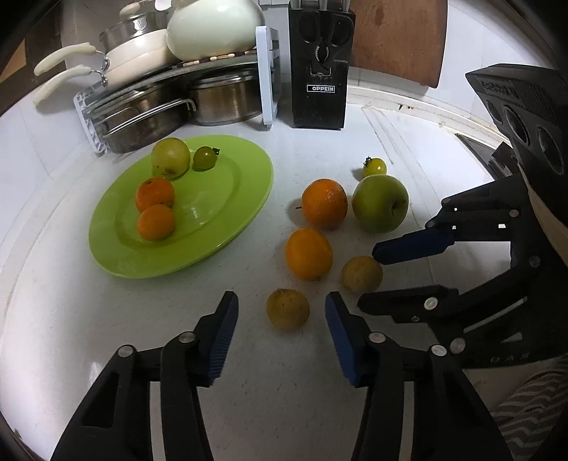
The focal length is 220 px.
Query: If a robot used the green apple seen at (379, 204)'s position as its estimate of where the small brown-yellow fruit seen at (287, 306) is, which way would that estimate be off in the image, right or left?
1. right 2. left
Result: 1. right
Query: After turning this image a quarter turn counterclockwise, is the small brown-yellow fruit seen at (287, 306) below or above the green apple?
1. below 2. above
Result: 1. below
